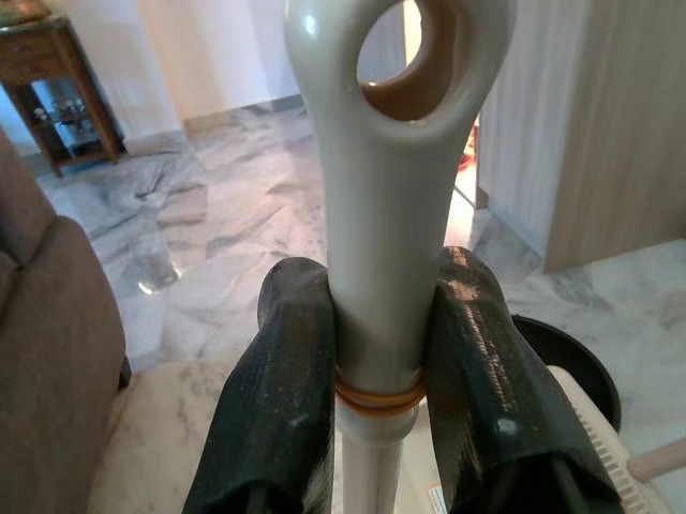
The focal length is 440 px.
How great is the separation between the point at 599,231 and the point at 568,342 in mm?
606

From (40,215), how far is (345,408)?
3.284 ft

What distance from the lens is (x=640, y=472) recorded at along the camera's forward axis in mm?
380

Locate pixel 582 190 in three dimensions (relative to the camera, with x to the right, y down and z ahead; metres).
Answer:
(0.569, -0.157, 1.059)

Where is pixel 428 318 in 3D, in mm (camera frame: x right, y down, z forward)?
(15, 12, 82)

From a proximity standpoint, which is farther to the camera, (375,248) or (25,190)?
(25,190)

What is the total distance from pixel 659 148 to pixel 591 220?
0.217 metres

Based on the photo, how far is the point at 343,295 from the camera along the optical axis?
0.267 ft

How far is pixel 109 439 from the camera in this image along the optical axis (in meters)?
0.986

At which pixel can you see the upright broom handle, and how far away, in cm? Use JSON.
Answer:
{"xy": [379, 214], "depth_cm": 6.9}

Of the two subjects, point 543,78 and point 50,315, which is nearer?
point 50,315

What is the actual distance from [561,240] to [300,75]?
1221mm

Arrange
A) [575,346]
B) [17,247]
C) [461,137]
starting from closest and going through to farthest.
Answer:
1. [461,137]
2. [575,346]
3. [17,247]

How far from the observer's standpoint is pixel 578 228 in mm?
1134

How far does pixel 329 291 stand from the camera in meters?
0.084

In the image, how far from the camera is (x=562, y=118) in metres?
0.973

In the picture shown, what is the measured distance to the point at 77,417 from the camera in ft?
2.645

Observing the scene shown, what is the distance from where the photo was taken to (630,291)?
1.115 meters
